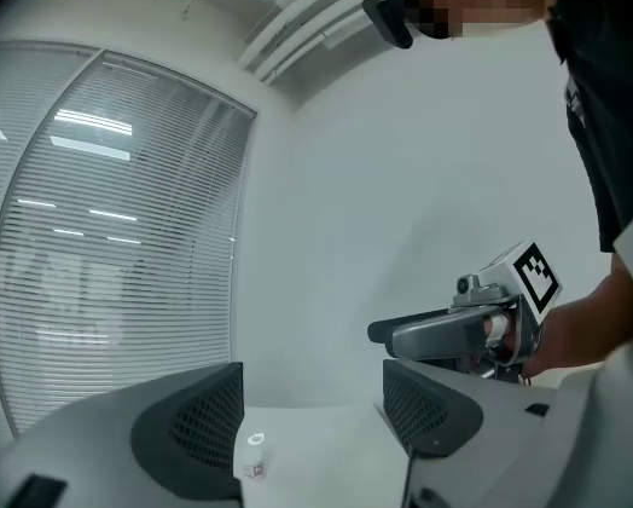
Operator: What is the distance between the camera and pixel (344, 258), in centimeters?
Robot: 78.8cm.
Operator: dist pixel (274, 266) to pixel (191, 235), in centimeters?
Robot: Roughly 46.7cm in a straight line.
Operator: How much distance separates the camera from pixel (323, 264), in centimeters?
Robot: I'd estimate 85.9cm.
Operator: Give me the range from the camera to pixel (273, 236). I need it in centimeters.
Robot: About 106.6cm from the camera.
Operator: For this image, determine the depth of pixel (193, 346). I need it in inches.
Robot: Maybe 26.1in.
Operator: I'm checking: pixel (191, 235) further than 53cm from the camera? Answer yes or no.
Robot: yes
